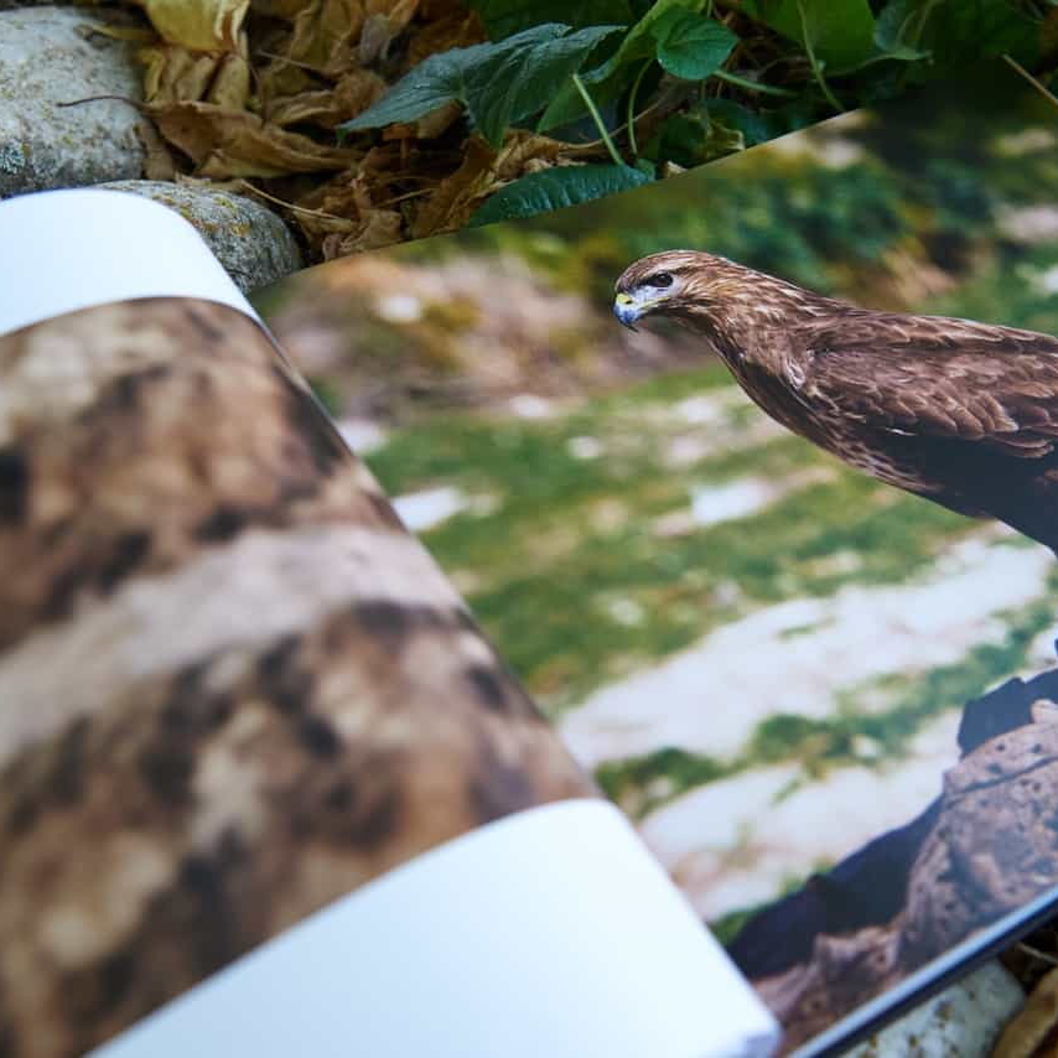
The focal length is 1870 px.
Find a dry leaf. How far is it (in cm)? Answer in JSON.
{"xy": [242, 143], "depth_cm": 60.1}
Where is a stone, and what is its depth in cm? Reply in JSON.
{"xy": [228, 229], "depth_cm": 54.6}
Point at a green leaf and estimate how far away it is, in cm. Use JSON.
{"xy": [488, 79], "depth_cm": 53.2}
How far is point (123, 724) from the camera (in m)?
0.367
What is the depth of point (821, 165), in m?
0.547
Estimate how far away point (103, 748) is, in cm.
36.6
